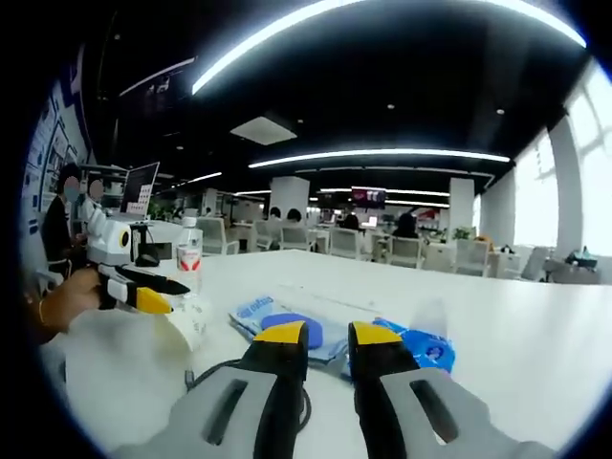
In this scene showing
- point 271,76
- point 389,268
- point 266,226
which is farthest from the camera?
point 266,226

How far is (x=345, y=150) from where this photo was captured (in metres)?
4.350

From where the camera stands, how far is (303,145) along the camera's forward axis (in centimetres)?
442.4

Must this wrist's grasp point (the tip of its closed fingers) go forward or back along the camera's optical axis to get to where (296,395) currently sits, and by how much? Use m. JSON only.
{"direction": "back", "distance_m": 0.078}

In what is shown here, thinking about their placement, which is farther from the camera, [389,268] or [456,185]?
[456,185]

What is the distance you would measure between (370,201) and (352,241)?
122.0 cm

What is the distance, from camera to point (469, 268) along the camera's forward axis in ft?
7.322

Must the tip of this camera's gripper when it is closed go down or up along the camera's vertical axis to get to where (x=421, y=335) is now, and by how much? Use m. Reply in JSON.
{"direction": "down", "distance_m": 0.063}

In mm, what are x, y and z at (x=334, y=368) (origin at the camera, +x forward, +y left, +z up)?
(224, -12, -177)

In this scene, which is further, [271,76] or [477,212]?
[477,212]

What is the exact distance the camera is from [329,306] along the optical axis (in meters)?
0.444

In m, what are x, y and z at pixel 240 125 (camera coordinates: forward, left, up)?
(3.249, 1.609, 2.057)

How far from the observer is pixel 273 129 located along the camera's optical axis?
3.433 meters

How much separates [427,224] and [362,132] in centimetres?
303.3

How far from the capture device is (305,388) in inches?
7.16

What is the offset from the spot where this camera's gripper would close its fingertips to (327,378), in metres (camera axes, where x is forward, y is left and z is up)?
(0.076, 0.008, -0.122)

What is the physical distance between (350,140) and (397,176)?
77.29 inches

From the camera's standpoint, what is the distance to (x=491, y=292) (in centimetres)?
53.3

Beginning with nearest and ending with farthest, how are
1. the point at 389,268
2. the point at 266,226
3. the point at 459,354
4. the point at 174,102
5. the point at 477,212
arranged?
1. the point at 459,354
2. the point at 174,102
3. the point at 389,268
4. the point at 266,226
5. the point at 477,212

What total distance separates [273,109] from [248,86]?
2.432ft

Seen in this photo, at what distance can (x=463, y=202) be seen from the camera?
4.642 m

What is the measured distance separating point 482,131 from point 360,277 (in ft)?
11.885

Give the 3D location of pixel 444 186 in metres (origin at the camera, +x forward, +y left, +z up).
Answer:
(4.834, -3.288, 1.287)

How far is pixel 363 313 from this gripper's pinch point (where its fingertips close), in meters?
0.318

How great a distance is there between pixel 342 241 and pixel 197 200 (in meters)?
4.599

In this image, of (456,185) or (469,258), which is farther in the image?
(456,185)

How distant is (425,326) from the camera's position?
203 millimetres
